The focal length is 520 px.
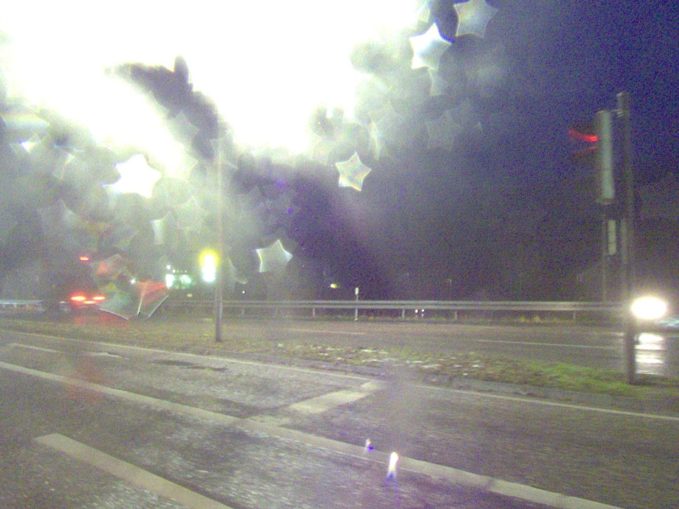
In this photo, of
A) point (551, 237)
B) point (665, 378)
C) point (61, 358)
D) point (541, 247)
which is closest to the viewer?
point (665, 378)

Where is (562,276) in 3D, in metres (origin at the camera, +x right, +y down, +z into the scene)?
(9.78, 0.97, 23.66)

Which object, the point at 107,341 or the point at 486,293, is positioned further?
the point at 486,293

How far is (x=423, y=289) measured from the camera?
2397cm

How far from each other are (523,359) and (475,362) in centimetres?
86

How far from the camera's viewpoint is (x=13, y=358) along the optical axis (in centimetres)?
1031

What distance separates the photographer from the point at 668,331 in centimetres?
1436

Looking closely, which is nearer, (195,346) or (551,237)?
(195,346)

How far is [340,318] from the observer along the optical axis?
69.9ft

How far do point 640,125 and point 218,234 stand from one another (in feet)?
26.9

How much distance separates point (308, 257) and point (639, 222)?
156 feet

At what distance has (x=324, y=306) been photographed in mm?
21750

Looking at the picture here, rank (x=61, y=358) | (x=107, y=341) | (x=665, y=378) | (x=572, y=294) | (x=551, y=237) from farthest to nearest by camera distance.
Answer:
(x=551, y=237) > (x=572, y=294) > (x=107, y=341) > (x=61, y=358) > (x=665, y=378)

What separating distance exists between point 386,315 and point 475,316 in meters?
4.16

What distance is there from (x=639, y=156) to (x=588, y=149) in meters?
0.59

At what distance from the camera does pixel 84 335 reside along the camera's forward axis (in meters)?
14.0

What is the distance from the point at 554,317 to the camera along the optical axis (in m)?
20.6

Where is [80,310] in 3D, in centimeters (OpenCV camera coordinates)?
(-1317, 275, 2576)

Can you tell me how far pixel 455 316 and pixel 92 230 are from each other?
22212mm

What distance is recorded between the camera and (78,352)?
10886 mm

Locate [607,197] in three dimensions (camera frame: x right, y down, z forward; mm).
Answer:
(3453, -712, 7025)

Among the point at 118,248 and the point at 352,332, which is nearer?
the point at 352,332

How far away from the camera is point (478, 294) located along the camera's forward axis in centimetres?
2309
